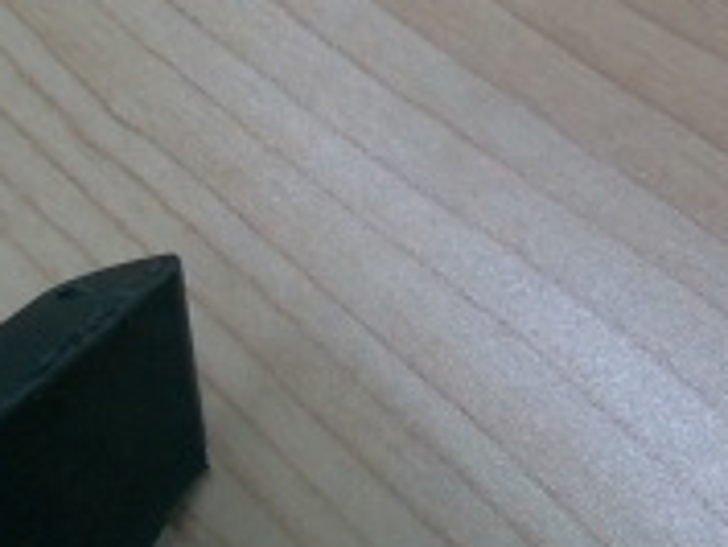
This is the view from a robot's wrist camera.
How far off is the surface at 454,462 from whoever took this picture?
1: 5.8 centimetres 2: 9.6 centimetres 3: 3.5 centimetres
Answer: 2
Looking at this photo, what's the depth of the surface at 581,462?
1: 5.2 centimetres 2: 3.0 centimetres 3: 9.3 centimetres
Answer: 3
i need the depth for the surface at 84,252
1: 21.2 centimetres 2: 11.5 centimetres
Answer: 2
Please report the distance between the lens and the surface at 507,388.
1: 9.8 centimetres 2: 5.4 centimetres
Answer: 1
In this picture, how far from the camera is the surface at 244,187?
1: 51.5 centimetres 2: 11.5 centimetres 3: 24.4 centimetres 4: 5.5 centimetres
Answer: 2
Distance of the surface at 693,257 from the lens?
1: 37.8 centimetres 2: 10.0 centimetres 3: 15.5 centimetres 4: 24.2 centimetres
Answer: 2
